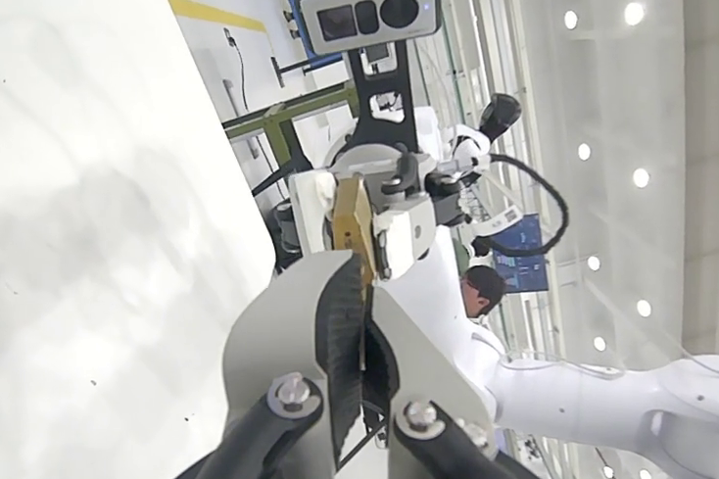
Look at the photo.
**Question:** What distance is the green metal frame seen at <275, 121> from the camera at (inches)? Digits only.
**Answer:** 68.0

